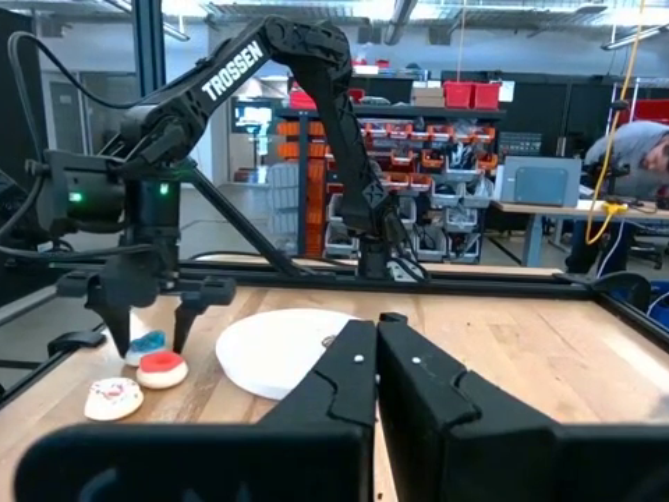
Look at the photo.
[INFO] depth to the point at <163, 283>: 46.2 centimeters
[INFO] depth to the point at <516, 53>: 438.0 centimeters
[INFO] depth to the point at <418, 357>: 8.0 centimeters
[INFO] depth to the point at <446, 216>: 221.2 centimeters
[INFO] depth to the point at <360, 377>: 7.2 centimeters
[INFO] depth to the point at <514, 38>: 436.2 centimeters
